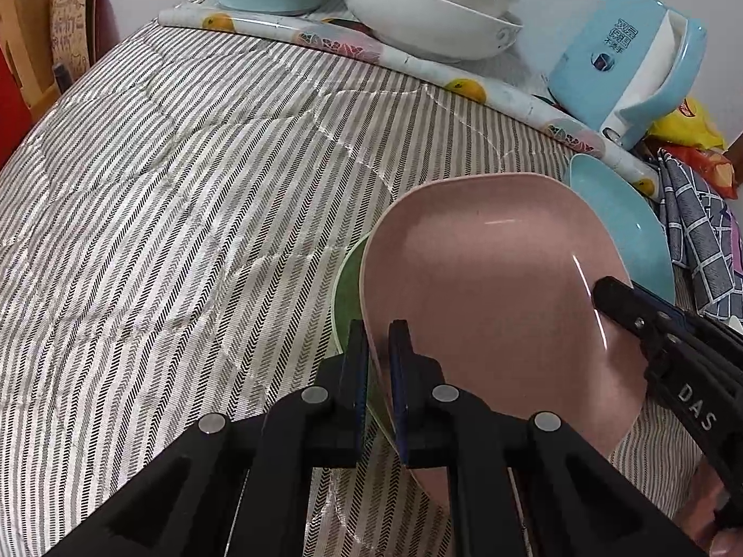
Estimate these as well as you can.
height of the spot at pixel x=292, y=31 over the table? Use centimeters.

1.7

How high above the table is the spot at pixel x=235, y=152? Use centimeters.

0.0

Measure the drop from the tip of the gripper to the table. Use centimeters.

2.8

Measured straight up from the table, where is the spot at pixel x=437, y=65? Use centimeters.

2.1

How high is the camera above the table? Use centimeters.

15.5

